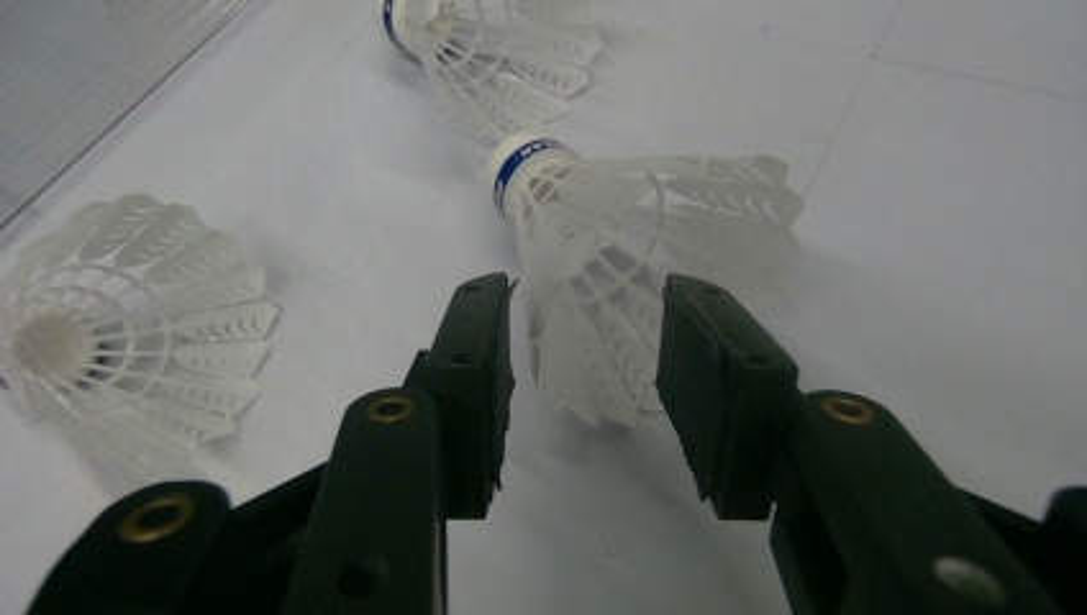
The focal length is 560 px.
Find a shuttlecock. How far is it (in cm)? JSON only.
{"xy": [621, 224], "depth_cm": 13.0}
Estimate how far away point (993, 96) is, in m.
0.16
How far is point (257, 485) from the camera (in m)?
0.14
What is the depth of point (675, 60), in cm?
18.4
